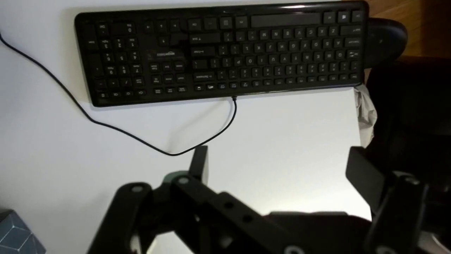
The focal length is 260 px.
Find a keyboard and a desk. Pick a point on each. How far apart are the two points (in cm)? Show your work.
Keyboard: at (222, 56), depth ≈ 41.1 cm
Desk: at (289, 130), depth ≈ 49.2 cm
Gap across the image ≈ 17.2 cm
Depth gap = 49.2 - 41.1 = 8.1 cm
Straight-line distance = sqrt(gap across the image^2 + depth gap^2) = sqrt(17.2^2 + 8.1^2) = 19.0 cm
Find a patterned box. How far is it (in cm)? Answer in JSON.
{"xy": [19, 232], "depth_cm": 46.7}
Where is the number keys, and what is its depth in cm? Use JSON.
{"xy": [121, 56], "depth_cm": 38.8}
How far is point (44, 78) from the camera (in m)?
0.404
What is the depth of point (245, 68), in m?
0.419
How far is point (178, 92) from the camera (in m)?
0.418
